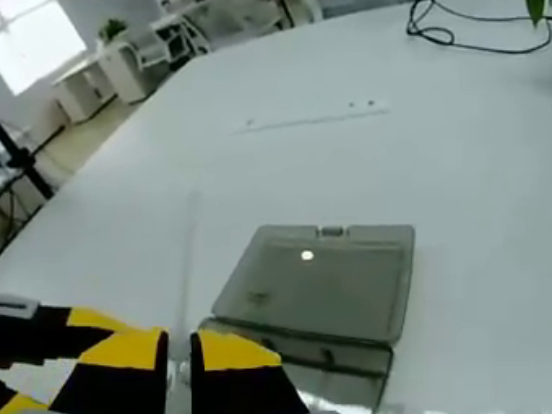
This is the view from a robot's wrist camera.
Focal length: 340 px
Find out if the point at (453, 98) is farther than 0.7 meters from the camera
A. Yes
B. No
B
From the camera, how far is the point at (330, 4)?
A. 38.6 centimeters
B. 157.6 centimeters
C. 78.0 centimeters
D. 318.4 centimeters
B
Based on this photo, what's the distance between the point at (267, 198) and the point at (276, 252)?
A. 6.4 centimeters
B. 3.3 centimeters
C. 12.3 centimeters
C
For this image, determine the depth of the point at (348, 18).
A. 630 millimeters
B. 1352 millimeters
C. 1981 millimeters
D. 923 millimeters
D
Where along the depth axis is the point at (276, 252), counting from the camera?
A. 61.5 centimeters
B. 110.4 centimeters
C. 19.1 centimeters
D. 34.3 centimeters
D
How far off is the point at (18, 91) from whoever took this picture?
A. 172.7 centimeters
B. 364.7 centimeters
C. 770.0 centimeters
B
